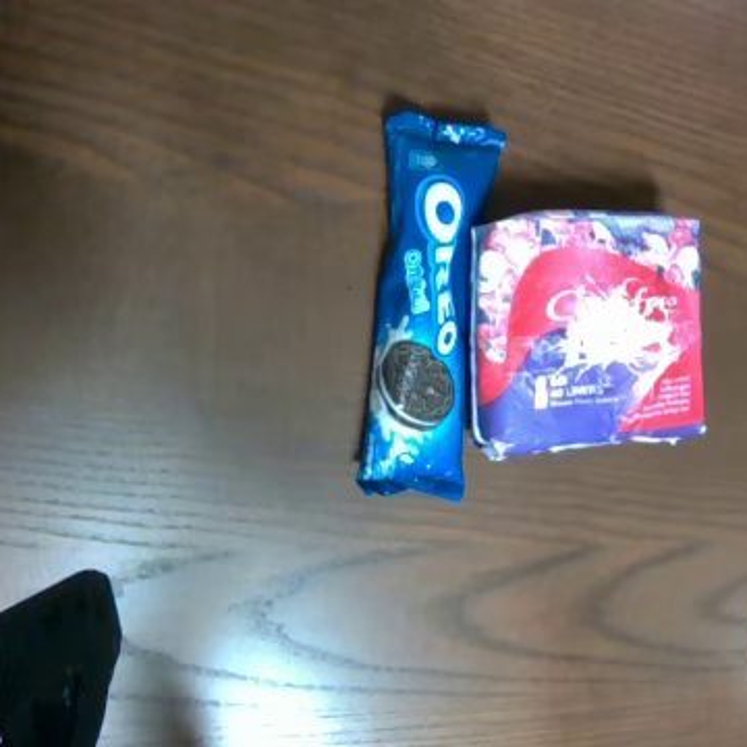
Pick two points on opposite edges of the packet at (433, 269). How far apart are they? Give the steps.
Real span: about 19.0 cm
Edge pixels: (415, 488), (446, 122)
Span in pixels = sqrt((446 - 415)^2 + (488 - 122)^2) = 367 px
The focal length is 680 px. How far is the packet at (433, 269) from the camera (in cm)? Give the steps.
Distance from the camera = focal length * real span / span in pixels = 680 * 19.0 / 367 = 35.2 cm
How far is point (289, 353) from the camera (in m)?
0.349
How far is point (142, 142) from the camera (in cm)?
31.6
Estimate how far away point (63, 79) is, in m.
0.303
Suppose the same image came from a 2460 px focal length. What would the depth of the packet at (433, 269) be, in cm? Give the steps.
Distance from the camera = focal length * real span / span in pixels = 2460 * 19.0 / 367 = 127.4 cm
